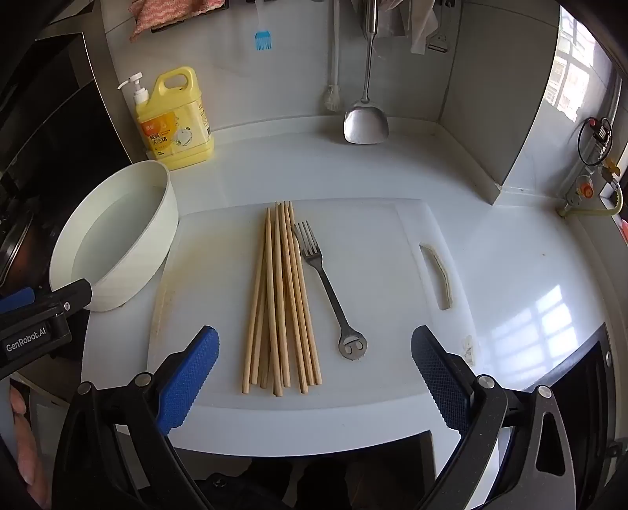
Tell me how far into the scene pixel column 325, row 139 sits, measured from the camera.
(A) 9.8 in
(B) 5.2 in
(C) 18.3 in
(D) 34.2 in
C
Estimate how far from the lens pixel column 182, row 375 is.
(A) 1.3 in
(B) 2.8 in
B
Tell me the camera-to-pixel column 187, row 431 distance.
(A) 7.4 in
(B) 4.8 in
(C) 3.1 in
A
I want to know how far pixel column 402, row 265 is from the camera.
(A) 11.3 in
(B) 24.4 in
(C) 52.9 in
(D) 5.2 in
A
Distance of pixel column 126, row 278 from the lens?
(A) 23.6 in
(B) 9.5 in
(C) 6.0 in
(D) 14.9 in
B
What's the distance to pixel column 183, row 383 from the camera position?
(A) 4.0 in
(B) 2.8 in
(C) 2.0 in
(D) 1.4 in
B
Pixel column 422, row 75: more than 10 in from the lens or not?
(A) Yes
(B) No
A
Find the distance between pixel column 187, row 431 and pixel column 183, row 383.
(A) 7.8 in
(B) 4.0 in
A
